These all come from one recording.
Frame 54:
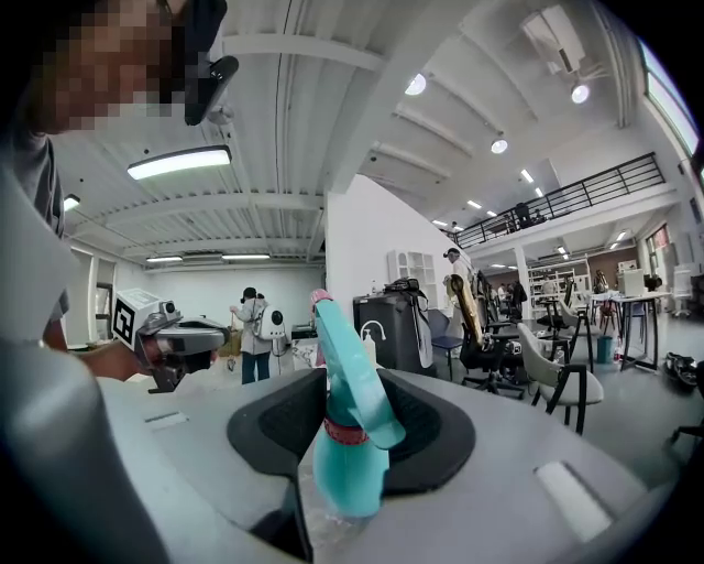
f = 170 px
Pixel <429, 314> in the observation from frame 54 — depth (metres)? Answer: Around 2.12 m
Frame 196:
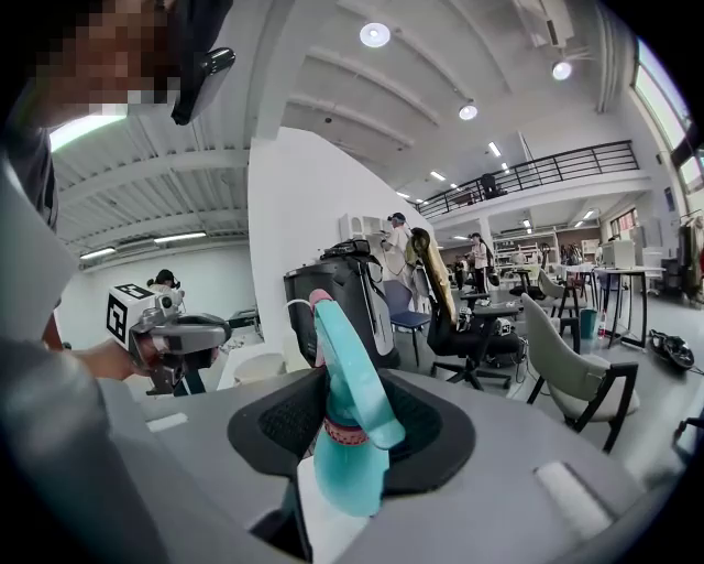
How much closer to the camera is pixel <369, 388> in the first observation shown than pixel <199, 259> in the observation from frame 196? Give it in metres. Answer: 3.35 m
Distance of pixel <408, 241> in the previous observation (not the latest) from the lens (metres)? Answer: Around 3.33 m
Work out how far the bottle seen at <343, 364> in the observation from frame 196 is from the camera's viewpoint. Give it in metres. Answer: Around 0.08 m
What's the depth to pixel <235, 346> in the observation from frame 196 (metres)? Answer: Around 1.33 m
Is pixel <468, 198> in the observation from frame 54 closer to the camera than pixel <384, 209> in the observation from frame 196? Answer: No
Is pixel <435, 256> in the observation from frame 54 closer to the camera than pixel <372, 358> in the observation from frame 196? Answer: No
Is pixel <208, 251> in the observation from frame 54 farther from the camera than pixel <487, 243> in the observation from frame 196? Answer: No
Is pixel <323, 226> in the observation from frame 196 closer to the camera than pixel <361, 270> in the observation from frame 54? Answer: Yes
